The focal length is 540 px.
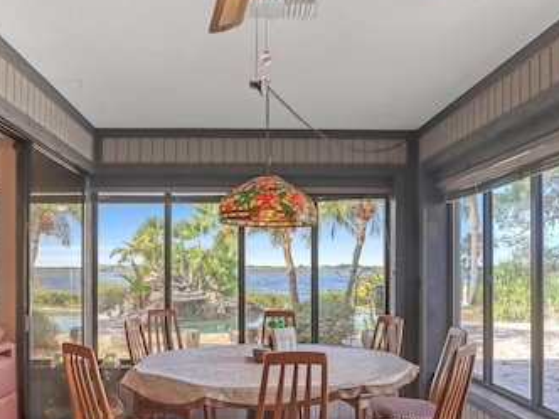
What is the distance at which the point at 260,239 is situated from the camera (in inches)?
200

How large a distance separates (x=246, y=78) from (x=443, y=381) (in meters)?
2.23

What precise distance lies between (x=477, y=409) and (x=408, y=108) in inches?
91.2

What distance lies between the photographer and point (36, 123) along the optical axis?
3496 mm

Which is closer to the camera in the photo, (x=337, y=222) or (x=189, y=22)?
(x=189, y=22)

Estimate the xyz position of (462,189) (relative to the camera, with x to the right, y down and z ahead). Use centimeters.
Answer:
(146, -15, 442)

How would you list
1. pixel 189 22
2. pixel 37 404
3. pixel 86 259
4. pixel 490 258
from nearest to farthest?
1. pixel 189 22
2. pixel 37 404
3. pixel 490 258
4. pixel 86 259

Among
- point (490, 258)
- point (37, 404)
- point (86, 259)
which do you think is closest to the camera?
point (37, 404)

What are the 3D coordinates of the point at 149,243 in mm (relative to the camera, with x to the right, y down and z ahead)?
(-1245, 330, 5085)

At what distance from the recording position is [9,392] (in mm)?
3127

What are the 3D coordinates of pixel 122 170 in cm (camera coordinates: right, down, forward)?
(-144, -34, 493)

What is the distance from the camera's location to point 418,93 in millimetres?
3976

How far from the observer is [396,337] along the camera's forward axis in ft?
13.3

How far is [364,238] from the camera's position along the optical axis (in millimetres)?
5146

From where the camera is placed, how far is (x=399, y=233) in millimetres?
4940

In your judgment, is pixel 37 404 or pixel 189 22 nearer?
pixel 189 22

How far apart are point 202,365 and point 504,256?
2.26m

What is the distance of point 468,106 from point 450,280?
1.56 meters

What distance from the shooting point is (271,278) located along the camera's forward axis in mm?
5098

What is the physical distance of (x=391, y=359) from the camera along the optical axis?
3.24 meters

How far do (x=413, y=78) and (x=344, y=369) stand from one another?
1960 mm

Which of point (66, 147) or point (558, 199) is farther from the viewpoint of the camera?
point (66, 147)

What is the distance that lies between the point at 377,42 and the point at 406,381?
1.85 m
